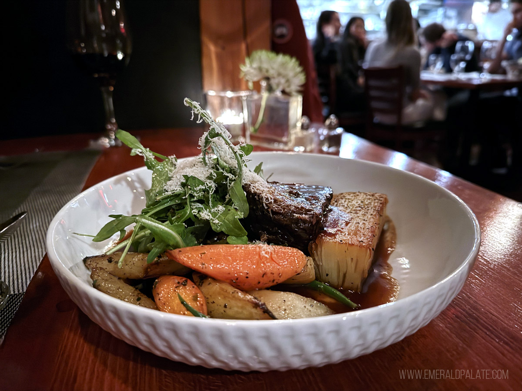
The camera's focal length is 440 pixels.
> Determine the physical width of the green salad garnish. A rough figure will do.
Around 0.11 meters
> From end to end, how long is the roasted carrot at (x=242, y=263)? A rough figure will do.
Around 0.08 meters
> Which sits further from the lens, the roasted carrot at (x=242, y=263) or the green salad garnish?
The green salad garnish
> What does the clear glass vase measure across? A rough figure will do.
Around 0.08 meters
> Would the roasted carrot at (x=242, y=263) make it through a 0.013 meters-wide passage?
No
